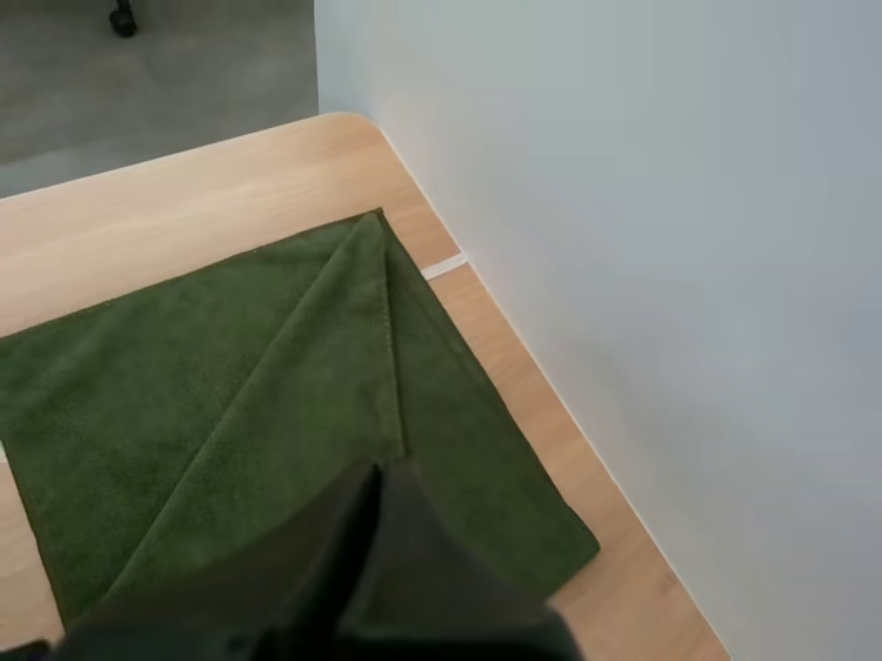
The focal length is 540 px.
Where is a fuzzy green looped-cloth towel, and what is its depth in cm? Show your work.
Location: (175, 413)
Opposite edges: (39, 546), (494, 389)
Apparent size = sqrt((494 - 39)**2 + (546 - 389)**2) = 481 px
Actual size ~ 34.8 cm
Distance from the camera = focal length * actual size / apparent size = 540 * 34.8 / 481 = 39.1 cm
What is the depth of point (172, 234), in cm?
47.4
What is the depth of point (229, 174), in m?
0.513
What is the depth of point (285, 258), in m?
0.483
